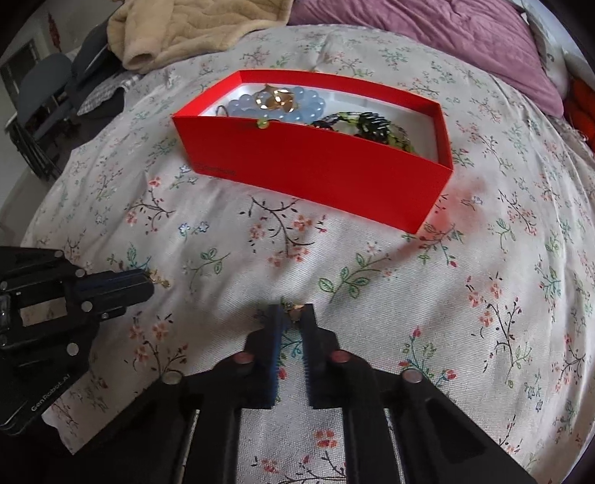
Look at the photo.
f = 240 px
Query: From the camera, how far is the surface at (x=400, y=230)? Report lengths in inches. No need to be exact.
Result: I'd estimate 6 in.
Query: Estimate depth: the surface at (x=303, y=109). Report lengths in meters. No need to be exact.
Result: It's 0.15 m away.
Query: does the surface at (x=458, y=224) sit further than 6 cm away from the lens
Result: Yes
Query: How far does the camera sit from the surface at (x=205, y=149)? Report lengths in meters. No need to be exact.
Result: Approximately 0.15 m.
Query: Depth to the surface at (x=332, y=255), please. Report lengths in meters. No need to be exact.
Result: Depth: 0.14 m.
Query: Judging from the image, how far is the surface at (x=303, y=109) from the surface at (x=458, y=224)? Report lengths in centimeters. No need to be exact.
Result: Around 14 cm, point to point.
